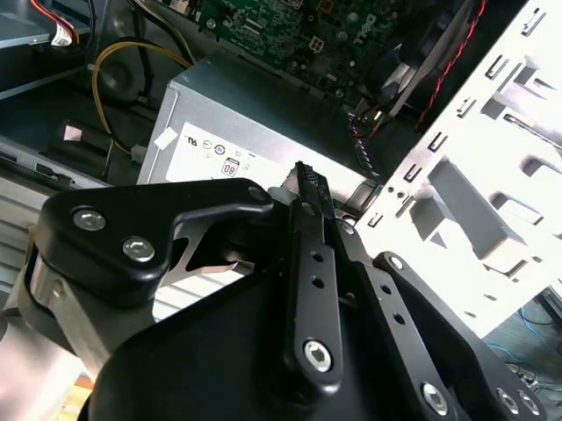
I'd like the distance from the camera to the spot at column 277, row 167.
Approximately 219 mm.
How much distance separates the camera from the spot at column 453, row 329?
Somewhere near 94 mm.
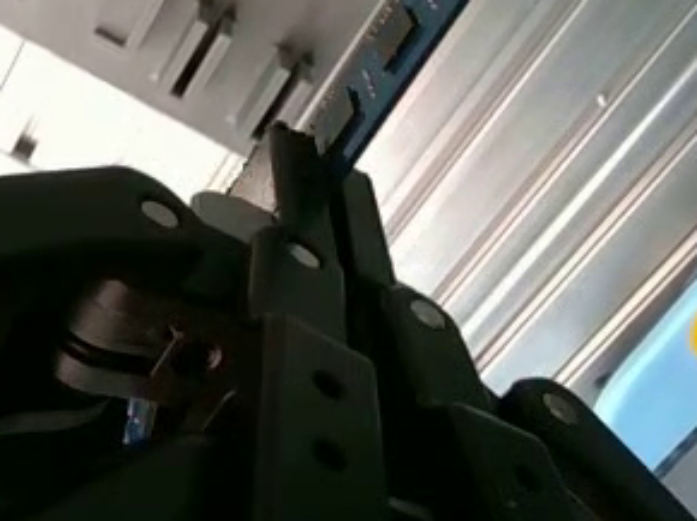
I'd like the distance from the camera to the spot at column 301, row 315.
Approximately 115 mm.
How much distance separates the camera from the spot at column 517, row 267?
Somewhere near 447 mm.
